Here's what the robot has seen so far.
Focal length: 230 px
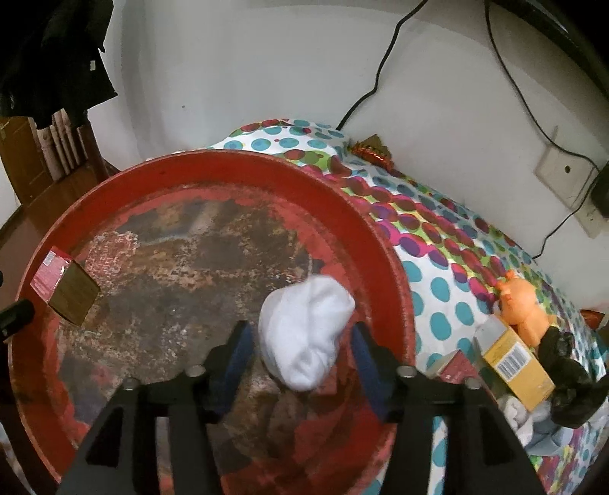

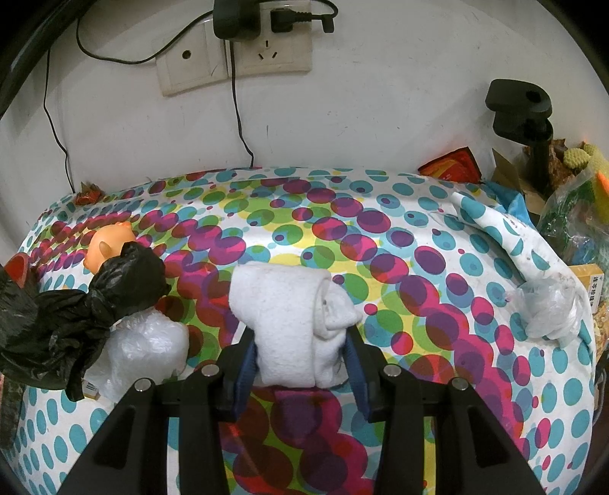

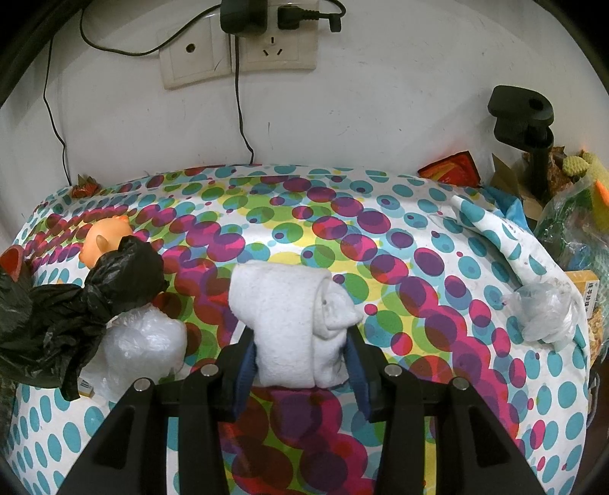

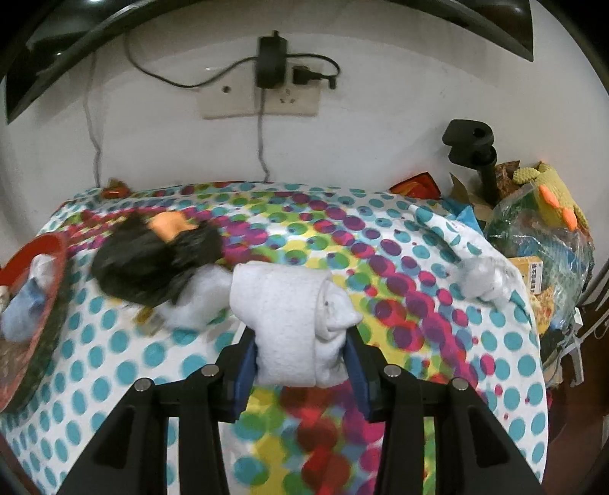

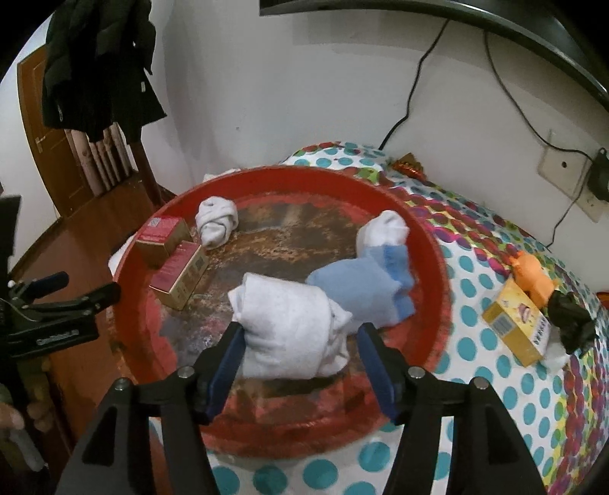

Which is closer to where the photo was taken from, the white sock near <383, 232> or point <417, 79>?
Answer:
the white sock near <383, 232>
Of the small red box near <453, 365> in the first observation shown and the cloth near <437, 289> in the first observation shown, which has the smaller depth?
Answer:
the small red box
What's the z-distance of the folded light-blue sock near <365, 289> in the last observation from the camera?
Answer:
16.3 cm
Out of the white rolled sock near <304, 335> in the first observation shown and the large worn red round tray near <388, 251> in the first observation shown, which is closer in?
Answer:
the white rolled sock
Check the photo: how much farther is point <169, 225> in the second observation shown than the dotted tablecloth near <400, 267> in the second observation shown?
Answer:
4.7 cm
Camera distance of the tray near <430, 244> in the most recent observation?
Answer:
20.3 cm
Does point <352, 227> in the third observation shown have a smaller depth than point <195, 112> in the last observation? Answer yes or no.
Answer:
yes
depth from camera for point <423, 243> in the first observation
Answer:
21.7 cm
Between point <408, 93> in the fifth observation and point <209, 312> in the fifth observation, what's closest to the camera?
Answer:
point <209, 312> in the fifth observation
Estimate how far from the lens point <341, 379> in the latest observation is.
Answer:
15.9 cm
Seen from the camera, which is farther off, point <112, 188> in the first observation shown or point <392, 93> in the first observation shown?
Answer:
point <392, 93> in the first observation shown
